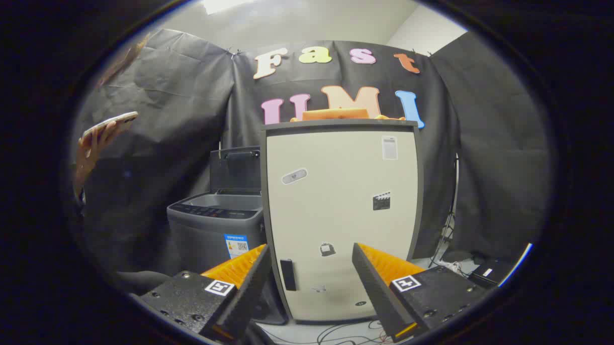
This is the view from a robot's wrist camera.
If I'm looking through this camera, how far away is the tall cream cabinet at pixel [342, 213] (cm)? Around 33.1 centimetres.
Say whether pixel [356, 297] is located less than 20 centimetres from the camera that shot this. no
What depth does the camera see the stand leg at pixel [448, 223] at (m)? Close to 0.725 metres.
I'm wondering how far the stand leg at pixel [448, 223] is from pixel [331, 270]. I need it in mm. It's about 953 millimetres.
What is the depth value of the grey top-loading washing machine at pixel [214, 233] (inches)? It's 13.8 inches away.
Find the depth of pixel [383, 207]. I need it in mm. It's roughly 321 millimetres from the lens.
